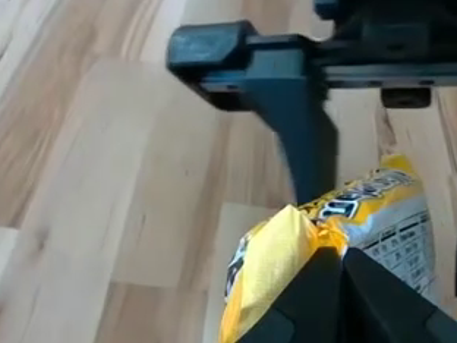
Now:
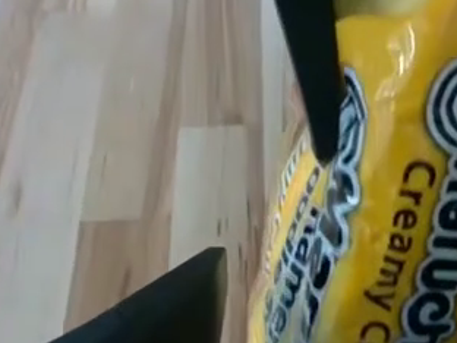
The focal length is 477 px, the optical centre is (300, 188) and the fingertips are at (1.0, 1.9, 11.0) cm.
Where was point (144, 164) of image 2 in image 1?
[184, 232]
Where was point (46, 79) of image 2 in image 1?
[88, 122]
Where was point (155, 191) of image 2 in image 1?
[194, 262]
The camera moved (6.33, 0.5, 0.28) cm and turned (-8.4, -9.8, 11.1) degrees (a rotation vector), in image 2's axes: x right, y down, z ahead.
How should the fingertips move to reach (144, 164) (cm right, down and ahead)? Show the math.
Match in image 1: (184, 232)
Lens distortion: small
Corrected for the turn = (184, 232) rotated by (8.4, 9.8, -11.1) degrees = (271, 175)
Shift in x = 271 - 144 = 127 px
Pixels from centre = 271 - 300 = -29 px
Depth = (focal length · move right - pixels from centre · move ahead) / shift = (477 · 6.33 - (-29) · 0.28) / 127 = (3019.41 - (-8.12)) / 127 = 3027.53 / 127 = 23.8 cm
Right of the camera = (x - centre x) · depth / focal length = (144 - 300) · 23.8 / 477 = -7.8 cm
Down from the camera = (y - centre y) · depth / focal length = (164 - 188) · 23.8 / 477 = -1.2 cm
Offset = (right, down, depth) - fingertips = (-7.8, -1.2, 23.8) - (1.0, 1.9, 11.0) = (-8.8, -3.1, 12.8) cm
If I closed now, would that point be between the fingertips? no
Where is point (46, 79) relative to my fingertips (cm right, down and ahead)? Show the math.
Match in image 1: (88, 122)
Lens distortion: small
Corrected for the turn = (88, 122) rotated by (8.4, 9.8, -11.1) degrees = (161, 89)
Shift in x = 161 - 46 = 115 px
Pixels from centre = 161 - 300 = -139 px
Depth = (focal length · move right - pixels from centre · move ahead) / shift = (477 · 6.33 - (-139) · 0.28) / 115 = (3019.41 - (-38.92)) / 115 = 3058.33 / 115 = 26.6 cm
Right of the camera ≈ -14.4 cm
Down from the camera ≈ -6.1 cm
Offset = (right, down, depth) - fingertips = (-14.4, -6.1, 26.6) - (1.0, 1.9, 11.0) = (-15.4, -8.0, 15.6) cm
If I closed now, would that point be between the fingertips? no
